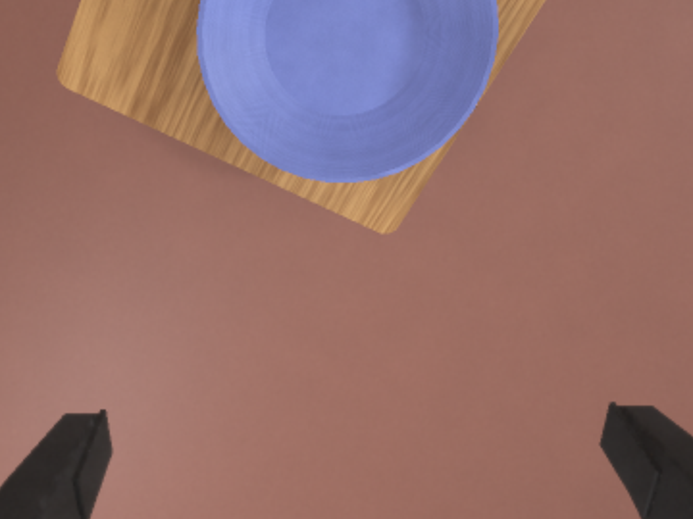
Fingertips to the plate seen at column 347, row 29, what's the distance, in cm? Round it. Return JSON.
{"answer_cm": 28}
